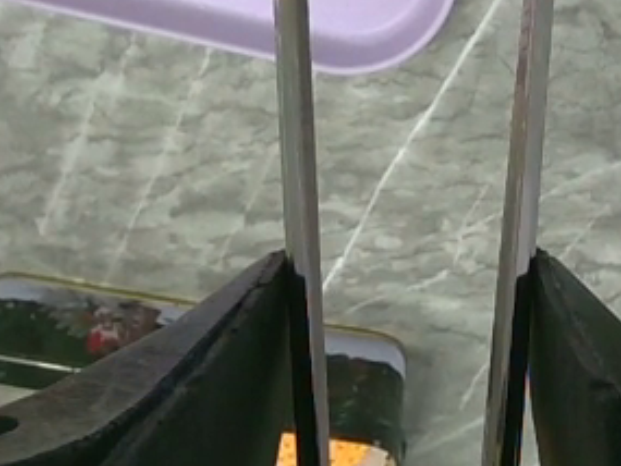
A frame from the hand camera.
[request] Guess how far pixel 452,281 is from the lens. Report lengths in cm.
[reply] roughly 33.2 cm
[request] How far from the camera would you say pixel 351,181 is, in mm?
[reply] roughly 311 mm
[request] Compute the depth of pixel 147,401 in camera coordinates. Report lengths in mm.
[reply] roughly 87 mm
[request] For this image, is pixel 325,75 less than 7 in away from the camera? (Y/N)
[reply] N
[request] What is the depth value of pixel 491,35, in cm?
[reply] roughly 27.1 cm
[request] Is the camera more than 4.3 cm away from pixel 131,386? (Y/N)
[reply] Y
